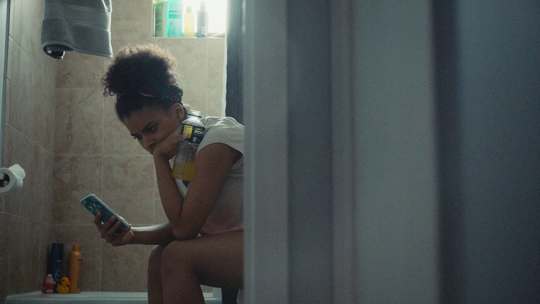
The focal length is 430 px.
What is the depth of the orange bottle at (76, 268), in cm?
203.1
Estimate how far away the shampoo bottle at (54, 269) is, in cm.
199.3
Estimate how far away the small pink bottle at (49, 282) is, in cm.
189.8
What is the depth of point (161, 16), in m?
2.283
